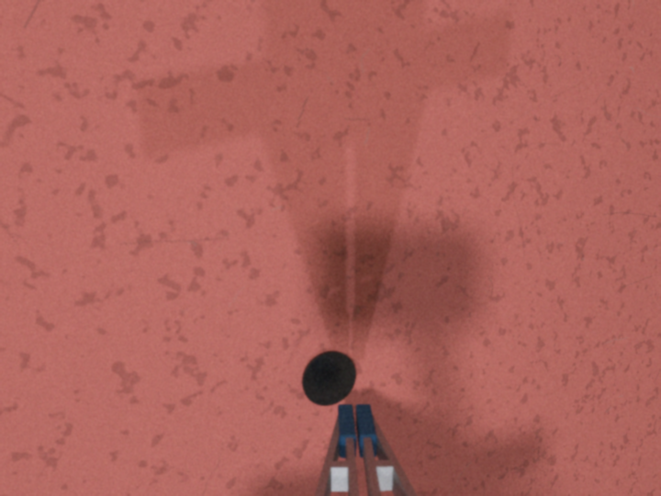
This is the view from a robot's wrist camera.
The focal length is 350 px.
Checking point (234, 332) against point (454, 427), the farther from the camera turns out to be point (454, 427).
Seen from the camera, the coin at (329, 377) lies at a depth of 0.148 m.
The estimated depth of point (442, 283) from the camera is 0.163 m.
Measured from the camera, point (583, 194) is 0.184 m away.
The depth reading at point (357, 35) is 0.136 m.
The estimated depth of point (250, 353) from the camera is 0.138 m.
